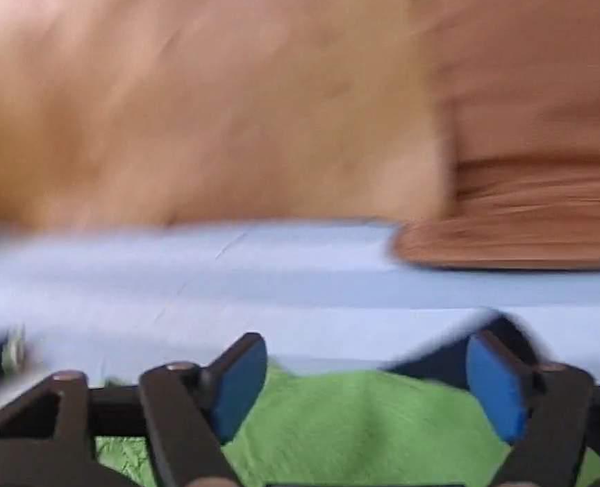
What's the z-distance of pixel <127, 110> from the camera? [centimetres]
approximately 53.2 centimetres
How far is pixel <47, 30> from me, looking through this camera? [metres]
approximately 0.517 metres
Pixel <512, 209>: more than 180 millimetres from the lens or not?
yes
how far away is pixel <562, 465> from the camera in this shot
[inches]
approximately 2.3 inches
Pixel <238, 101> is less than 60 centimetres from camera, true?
yes
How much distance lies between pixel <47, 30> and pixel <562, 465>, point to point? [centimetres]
approximately 63.4 centimetres
